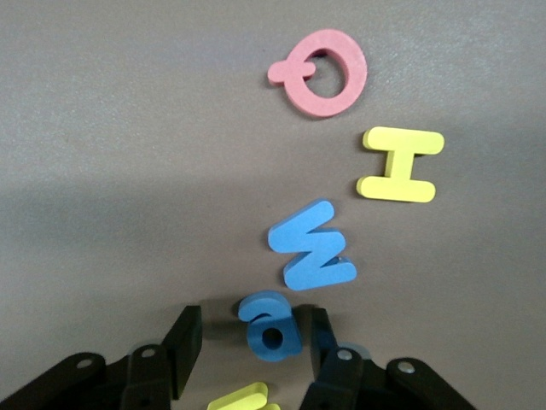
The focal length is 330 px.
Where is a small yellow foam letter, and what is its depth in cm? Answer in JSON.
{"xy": [403, 144], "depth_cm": 13.5}
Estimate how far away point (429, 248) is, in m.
0.15
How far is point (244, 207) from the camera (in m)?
0.15
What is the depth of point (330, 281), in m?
0.15
